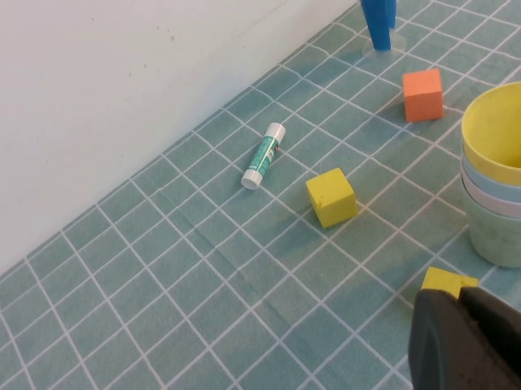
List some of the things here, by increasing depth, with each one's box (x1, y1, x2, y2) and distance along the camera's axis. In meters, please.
blue object: [462, 153, 521, 202]; 0.311 m
stacked plastic cups: [462, 83, 521, 267]; 0.344 m
yellow cube: [306, 168, 358, 228]; 0.438 m
orange cube: [403, 69, 444, 122]; 0.492 m
glue stick: [241, 123, 286, 190]; 0.511 m
blue object: [361, 0, 391, 51]; 0.548 m

